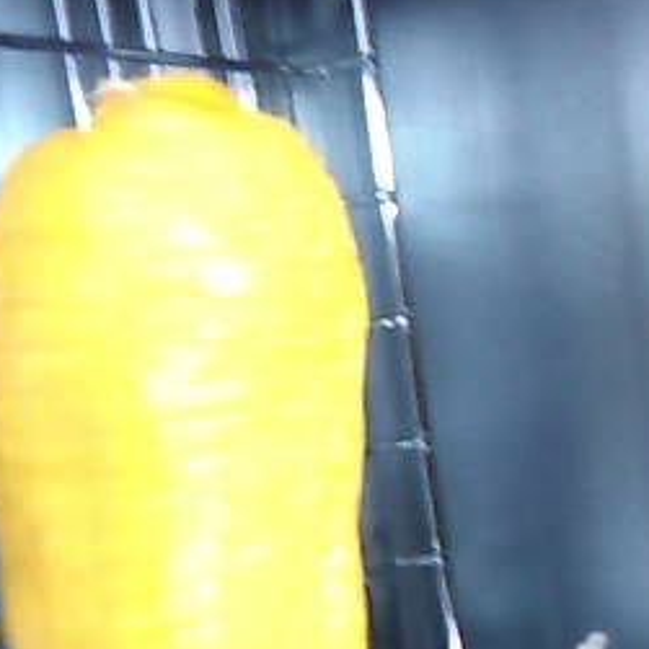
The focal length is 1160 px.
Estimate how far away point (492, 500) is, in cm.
27.3
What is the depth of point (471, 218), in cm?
26.0
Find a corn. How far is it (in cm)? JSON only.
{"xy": [182, 611], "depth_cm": 12.7}
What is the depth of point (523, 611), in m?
0.276
